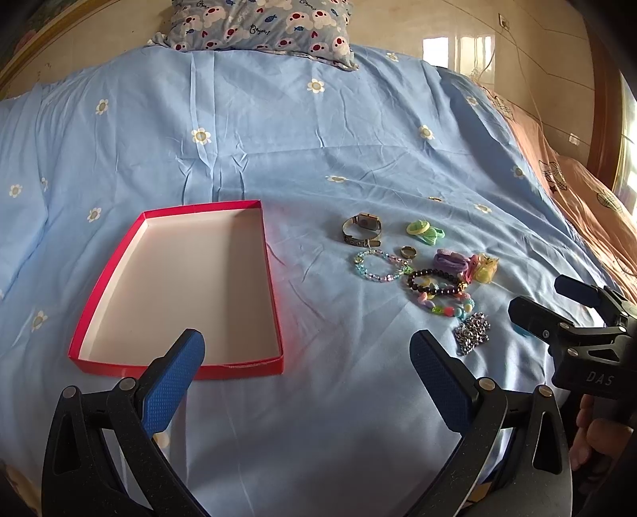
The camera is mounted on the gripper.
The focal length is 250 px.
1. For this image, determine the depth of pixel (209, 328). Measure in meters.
0.217
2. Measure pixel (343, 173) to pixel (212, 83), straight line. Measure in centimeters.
40.2
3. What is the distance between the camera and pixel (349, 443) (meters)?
0.134
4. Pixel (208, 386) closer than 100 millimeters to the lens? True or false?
False
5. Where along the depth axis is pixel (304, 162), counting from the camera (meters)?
0.531
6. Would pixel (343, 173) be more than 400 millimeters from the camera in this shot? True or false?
True
